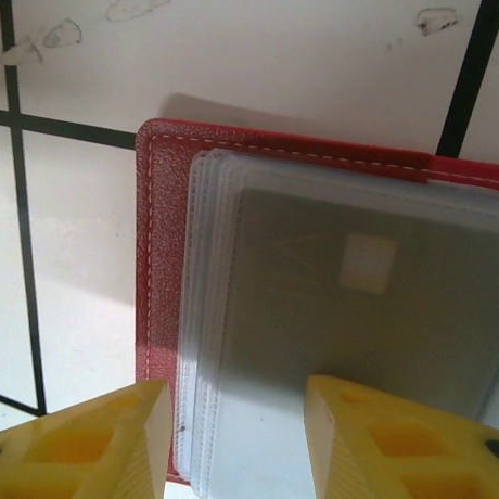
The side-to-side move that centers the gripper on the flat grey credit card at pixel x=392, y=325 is 30 mm right.
